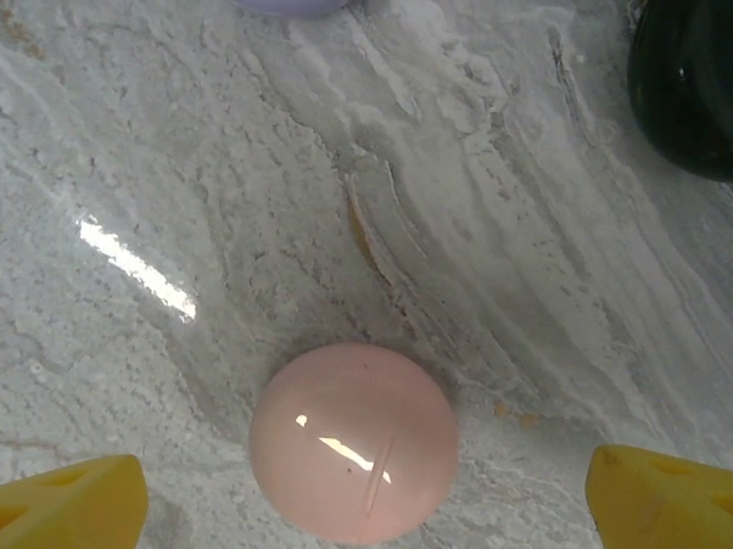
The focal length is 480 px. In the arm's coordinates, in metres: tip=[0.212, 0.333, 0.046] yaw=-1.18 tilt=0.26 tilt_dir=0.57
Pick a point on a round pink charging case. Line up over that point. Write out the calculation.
Round pink charging case: at (356, 442)
Where the gripper would land: (368, 445)
Offset right in the picture: about -0.002 m
Offset up in the picture: about 0.001 m
Picture right, in the arm's axes = (cos(yaw), sin(yaw)) = (cos(-1.18), sin(-1.18)) = (0.381, -0.925)
Picture up, in the arm's axes = (-sin(yaw), cos(yaw)) = (0.925, 0.381)
Move = offset right * picture right + offset up * picture up = -0.002 * (0.381, -0.925) + 0.001 * (0.925, 0.381) = (0.000, 0.002) m
Goal = tip + move = (0.212, 0.333) + (0.000, 0.002) = (0.212, 0.335) m
Distance to move = sqrt(0.000^2 + 0.002^2) = 0.002 m
Lined up before moving (within 0.02 m)? 0.002 < 0.02, so yes
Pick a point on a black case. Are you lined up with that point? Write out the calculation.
Black case: at (694, 87)
Where the gripper would land: (368, 445)
Offset right in the picture: about 0.060 m
Offset up in the picture: about 0.072 m
Picture right, in the arm's axes = (cos(yaw), sin(yaw)) = (cos(-1.18), sin(-1.18)) = (0.381, -0.925)
Picture up, in the arm's axes = (-sin(yaw), cos(yaw)) = (0.925, 0.381)
Move = offset right * picture right + offset up * picture up = 0.060 * (0.381, -0.925) + 0.072 * (0.925, 0.381) = (0.089, -0.028) m
Goal = tip + move = (0.212, 0.333) + (0.089, -0.028) = (0.301, 0.305) m
Distance to move = sqrt(0.089^2 + (-0.028)^2) = 0.093 m
Lined up (within 0.02 m)? 0.093 >= 0.02, so no
